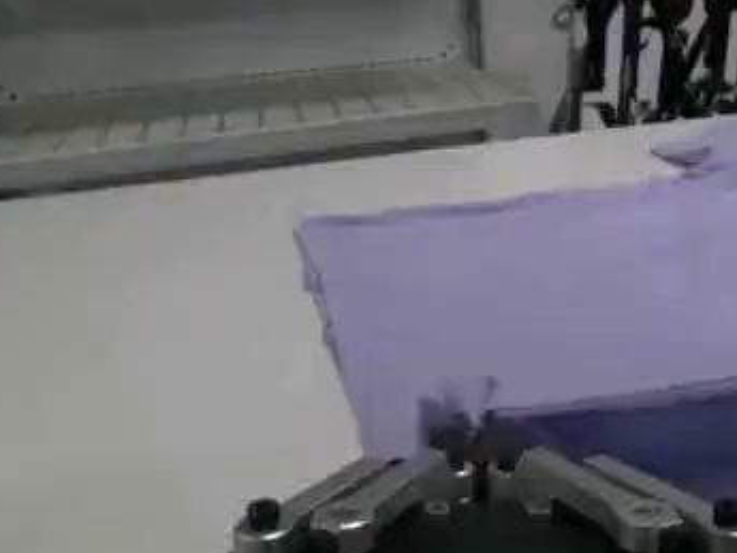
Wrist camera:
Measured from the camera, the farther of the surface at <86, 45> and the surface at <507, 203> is the surface at <86, 45>.
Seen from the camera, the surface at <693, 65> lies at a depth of 1.2 m.
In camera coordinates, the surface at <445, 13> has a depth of 1.4 m.
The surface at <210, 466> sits 0.3 m from the camera.
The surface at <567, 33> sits 1.4 m from the camera.
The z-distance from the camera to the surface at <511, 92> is 1.1 m.
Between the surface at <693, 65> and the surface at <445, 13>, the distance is 0.5 m.
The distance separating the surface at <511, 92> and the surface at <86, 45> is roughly 0.8 m.
